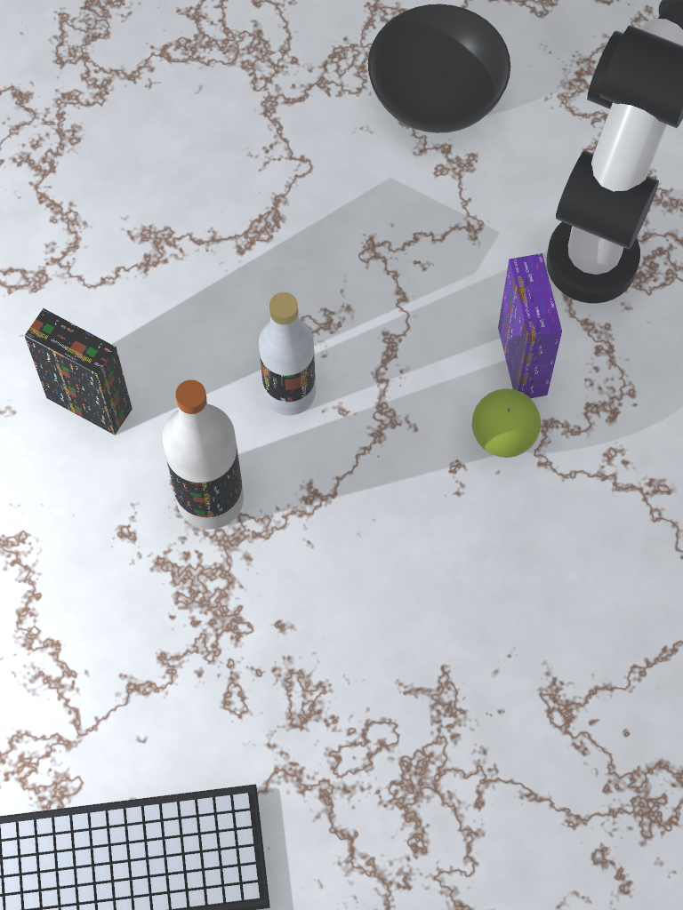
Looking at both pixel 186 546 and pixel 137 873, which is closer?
pixel 137 873

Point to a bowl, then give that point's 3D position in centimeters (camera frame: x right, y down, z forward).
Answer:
[438,67], at (11.9, -47.5, 249.6)

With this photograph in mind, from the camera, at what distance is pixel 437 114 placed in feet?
8.111

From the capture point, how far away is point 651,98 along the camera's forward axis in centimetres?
213.8

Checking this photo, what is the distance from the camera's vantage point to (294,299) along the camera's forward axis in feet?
6.993

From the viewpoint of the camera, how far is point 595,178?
222.0 cm

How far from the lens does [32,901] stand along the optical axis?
211.8 cm

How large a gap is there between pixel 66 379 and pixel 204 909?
0.592 meters

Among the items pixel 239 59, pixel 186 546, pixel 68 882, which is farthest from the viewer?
pixel 239 59

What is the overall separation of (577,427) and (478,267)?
0.231m

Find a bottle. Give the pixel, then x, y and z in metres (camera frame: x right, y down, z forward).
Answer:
(287, 358), at (-0.058, -0.104, 2.195)

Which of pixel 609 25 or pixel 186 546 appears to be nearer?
pixel 186 546

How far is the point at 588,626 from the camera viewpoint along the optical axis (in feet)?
7.352

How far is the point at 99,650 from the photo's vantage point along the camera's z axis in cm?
223.4

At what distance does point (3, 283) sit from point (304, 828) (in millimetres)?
738

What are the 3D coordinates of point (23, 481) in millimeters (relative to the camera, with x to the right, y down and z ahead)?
(-360, 30, 2306)

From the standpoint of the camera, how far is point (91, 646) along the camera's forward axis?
7.333 feet

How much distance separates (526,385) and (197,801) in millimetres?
592

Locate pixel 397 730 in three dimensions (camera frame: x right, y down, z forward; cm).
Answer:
(6.0, 29.9, 220.0)
